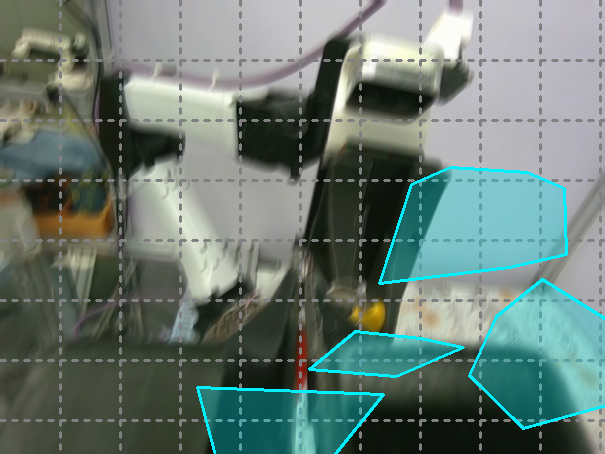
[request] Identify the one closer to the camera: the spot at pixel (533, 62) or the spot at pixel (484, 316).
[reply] spot at pixel (533, 62)
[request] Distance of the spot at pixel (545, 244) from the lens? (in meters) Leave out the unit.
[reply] 0.889
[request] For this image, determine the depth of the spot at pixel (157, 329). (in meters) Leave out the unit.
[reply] 0.630
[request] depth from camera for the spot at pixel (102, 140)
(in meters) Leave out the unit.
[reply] 0.475
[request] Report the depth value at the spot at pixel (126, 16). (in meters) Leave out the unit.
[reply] 0.598
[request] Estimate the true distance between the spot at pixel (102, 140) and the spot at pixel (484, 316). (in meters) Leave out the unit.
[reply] 0.778
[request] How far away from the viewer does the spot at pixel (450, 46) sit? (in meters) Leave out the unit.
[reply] 0.186
